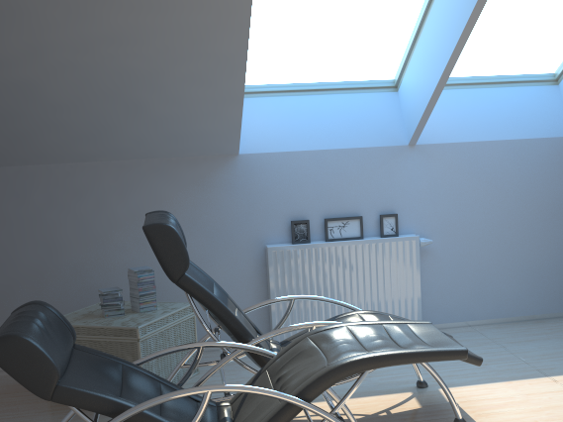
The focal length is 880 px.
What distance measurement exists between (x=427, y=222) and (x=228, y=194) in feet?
5.26

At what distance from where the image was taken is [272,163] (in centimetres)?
676

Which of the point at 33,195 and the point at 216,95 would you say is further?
the point at 33,195

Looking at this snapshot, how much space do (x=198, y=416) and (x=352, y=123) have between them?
377 centimetres

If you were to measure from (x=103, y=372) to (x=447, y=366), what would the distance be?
2.78 metres

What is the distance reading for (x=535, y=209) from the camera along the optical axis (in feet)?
23.2

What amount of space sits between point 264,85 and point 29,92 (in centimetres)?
198

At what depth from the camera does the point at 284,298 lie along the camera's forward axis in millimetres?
5375

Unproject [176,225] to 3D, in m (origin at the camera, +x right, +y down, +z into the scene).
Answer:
(-0.57, 0.08, 4.88)

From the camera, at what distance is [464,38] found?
5.53 m

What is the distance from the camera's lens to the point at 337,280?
678cm

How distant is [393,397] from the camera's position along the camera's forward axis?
538 cm

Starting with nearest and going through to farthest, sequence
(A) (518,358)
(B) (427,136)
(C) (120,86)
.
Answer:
(C) (120,86) → (A) (518,358) → (B) (427,136)

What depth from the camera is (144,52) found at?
5.34m

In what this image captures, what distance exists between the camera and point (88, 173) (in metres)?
6.60

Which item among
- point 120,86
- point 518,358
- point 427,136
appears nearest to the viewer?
point 120,86

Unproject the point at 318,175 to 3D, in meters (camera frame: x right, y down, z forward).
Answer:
(0.29, -0.27, 6.82)

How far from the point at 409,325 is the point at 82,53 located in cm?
252

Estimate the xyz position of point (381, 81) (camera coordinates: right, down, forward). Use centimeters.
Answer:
(81, -104, 709)

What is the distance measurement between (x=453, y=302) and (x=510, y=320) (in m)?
0.52

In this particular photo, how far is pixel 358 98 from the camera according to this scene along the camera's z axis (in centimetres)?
703

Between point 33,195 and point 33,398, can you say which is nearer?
point 33,398

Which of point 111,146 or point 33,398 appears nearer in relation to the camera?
point 33,398
